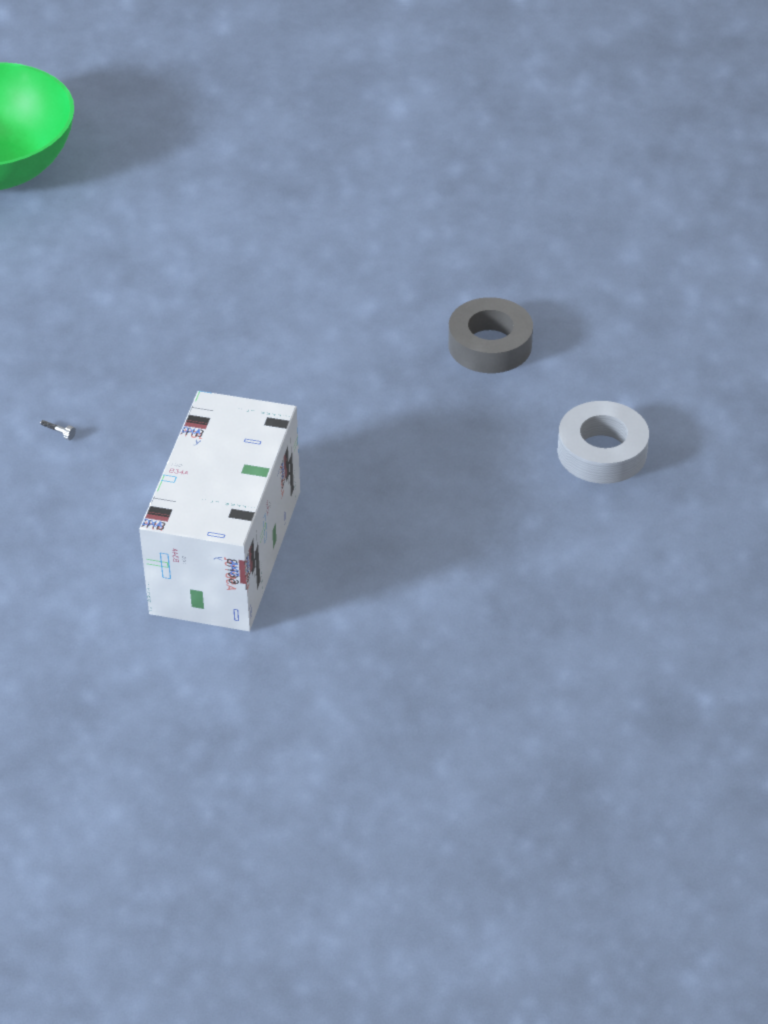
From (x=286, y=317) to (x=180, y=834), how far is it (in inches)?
17.90

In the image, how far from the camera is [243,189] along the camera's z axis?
1729 millimetres

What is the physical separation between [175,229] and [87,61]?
0.23 metres

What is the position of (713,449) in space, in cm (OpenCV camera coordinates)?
(22.1, -4.2, 153.0)

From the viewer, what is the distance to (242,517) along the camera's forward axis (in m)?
1.38

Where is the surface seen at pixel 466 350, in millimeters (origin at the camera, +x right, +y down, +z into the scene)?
(57, -112, 1576)

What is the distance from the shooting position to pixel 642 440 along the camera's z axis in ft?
4.95

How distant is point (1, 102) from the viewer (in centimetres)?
177.1

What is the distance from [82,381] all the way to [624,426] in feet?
1.23

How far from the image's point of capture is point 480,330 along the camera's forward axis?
5.293 feet

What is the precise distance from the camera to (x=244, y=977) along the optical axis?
1.24 metres

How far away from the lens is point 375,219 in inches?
67.04

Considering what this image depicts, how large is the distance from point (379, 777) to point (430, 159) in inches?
23.52

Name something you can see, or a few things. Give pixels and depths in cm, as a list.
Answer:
- box (221,510): 138.2 cm

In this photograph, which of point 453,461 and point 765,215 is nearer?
point 453,461

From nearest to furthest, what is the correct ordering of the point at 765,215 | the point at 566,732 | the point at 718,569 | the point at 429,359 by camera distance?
the point at 566,732, the point at 718,569, the point at 429,359, the point at 765,215

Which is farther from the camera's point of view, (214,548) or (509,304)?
(509,304)

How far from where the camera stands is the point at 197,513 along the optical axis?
54.33 inches
